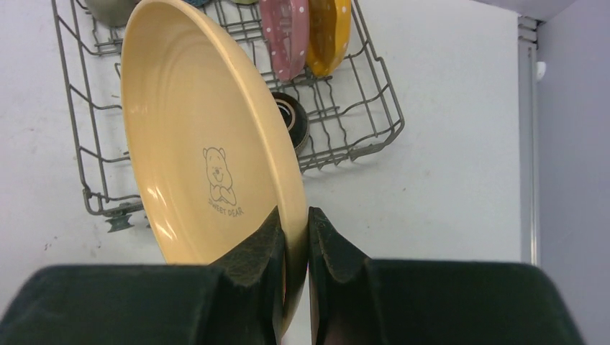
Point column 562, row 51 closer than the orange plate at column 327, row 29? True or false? false
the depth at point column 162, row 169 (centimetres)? ~23.4 centimetres
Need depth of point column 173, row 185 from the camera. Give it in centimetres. ~23.4 centimetres
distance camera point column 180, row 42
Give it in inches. ~6.6 inches
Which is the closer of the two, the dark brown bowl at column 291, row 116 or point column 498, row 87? the dark brown bowl at column 291, row 116
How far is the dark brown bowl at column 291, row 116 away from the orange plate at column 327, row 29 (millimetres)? ~124 millimetres
